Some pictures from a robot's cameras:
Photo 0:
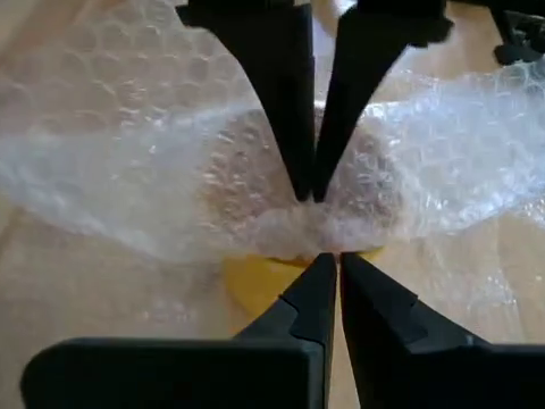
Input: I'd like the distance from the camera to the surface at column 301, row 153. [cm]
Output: Depth: 13.7cm.
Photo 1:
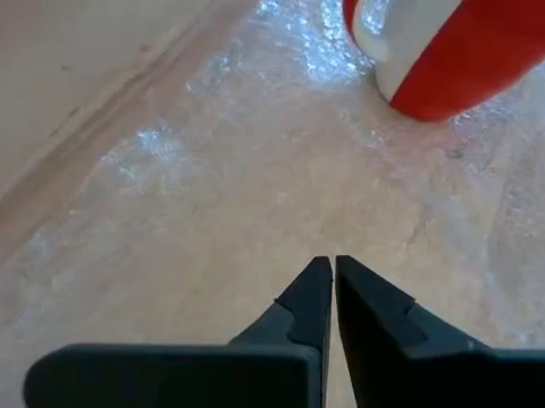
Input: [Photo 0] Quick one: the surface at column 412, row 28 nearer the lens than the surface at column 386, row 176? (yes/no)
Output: Yes.
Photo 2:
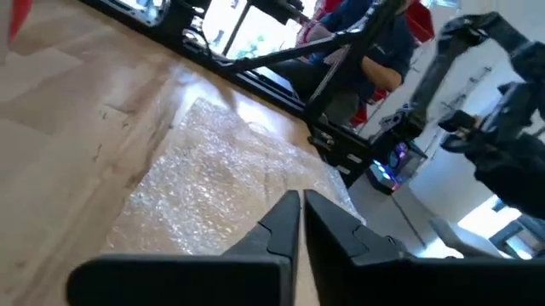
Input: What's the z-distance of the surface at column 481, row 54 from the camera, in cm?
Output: About 299.1cm from the camera.
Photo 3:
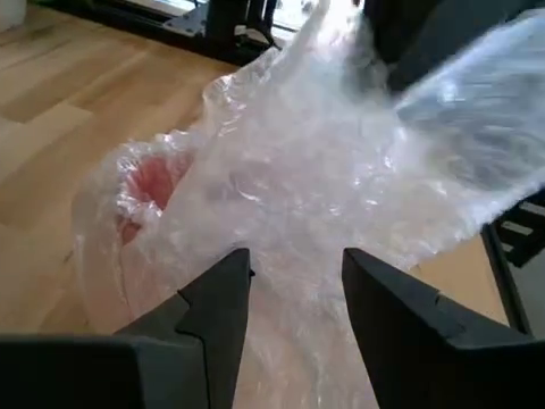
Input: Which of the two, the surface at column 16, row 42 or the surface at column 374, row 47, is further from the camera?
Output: My answer is the surface at column 16, row 42.
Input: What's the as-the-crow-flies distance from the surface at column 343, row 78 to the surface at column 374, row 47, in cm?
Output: I get 1.3cm.
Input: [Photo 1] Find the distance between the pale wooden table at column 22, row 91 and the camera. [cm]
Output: About 18.3cm from the camera.
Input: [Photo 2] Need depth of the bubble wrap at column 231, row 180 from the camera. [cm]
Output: The camera is 34.6cm from the bubble wrap at column 231, row 180.
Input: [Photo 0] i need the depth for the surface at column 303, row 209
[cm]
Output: Close to 14.6cm.
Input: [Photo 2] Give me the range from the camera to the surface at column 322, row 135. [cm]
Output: Depth: 70.7cm.
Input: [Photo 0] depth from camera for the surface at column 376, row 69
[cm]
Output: 10.7cm or so.
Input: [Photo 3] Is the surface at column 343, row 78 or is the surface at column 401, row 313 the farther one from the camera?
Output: The surface at column 343, row 78, by depth.
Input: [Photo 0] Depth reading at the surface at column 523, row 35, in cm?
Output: 43.9cm.
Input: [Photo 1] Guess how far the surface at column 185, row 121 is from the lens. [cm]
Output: 19.4cm, roughly.
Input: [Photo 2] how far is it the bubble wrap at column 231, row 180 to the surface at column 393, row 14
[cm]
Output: That's roughly 50.4cm.
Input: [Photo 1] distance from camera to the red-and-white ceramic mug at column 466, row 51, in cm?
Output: Around 16.9cm.
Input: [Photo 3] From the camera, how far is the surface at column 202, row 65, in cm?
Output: 55.2cm from the camera.
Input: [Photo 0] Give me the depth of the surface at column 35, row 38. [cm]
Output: Roughly 36.5cm from the viewpoint.
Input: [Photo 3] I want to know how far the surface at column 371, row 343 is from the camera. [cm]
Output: Depth: 9.0cm.
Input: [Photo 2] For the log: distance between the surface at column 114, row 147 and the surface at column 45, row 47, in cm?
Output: Just about 20.1cm.
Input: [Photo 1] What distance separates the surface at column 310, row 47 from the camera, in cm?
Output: 23.6cm.
